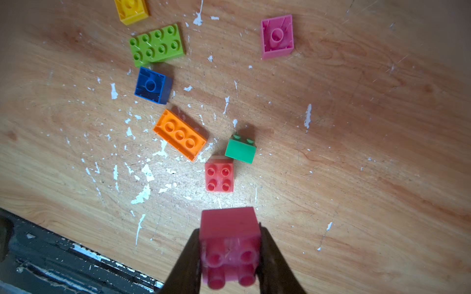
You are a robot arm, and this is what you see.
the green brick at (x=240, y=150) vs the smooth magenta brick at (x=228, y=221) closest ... the smooth magenta brick
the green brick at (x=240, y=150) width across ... 3.2 centimeters
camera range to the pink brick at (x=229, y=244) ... 8.1 centimeters
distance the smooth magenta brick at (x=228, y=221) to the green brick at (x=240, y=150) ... 10.3 centimeters
